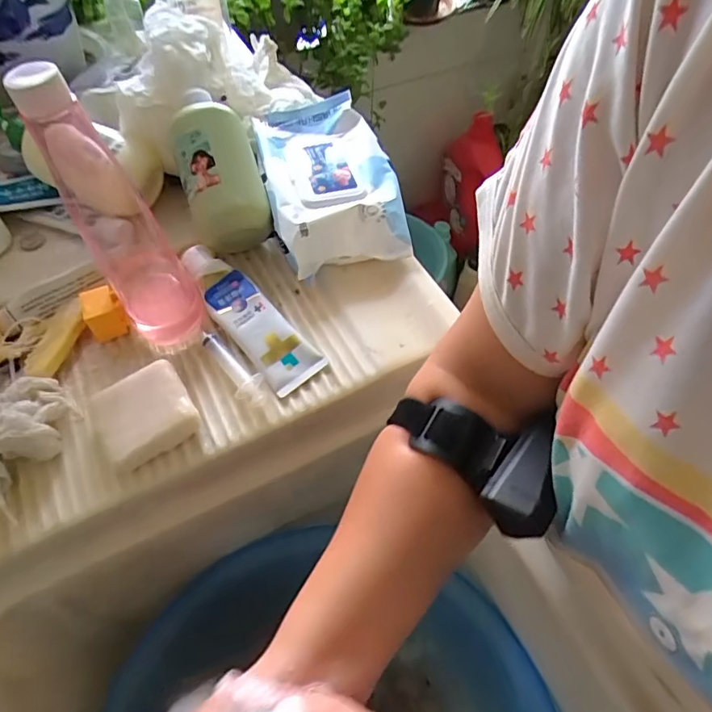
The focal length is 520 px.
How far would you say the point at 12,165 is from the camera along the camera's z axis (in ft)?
1.695

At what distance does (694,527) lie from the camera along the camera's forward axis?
0.206 m

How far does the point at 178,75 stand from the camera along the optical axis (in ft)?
1.595

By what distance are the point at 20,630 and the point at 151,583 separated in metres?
0.096

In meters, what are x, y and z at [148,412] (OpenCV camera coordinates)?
(-0.149, 0.041, 0.375)

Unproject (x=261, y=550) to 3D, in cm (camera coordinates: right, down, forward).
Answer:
(-8.7, 17.9, 47.5)

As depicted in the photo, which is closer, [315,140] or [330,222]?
[330,222]

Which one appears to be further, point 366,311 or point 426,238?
point 426,238

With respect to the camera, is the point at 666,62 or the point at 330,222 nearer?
the point at 666,62

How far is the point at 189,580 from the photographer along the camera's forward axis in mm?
469

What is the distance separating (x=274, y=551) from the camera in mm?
473

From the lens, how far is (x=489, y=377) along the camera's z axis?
0.999 ft

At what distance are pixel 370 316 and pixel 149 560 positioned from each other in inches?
10.69

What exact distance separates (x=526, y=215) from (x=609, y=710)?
386 millimetres

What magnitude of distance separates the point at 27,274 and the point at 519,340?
46.9 cm

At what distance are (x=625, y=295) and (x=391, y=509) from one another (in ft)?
0.523

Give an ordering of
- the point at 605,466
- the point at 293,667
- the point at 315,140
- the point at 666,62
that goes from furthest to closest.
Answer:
the point at 315,140
the point at 293,667
the point at 605,466
the point at 666,62

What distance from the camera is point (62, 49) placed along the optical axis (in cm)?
65.6

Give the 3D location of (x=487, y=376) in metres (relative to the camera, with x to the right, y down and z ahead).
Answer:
(0.077, 0.012, 0.305)

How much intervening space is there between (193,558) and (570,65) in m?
0.449

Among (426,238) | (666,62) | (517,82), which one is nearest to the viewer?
(666,62)

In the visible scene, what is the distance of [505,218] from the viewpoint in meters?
0.277

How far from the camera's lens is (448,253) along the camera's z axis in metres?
1.518
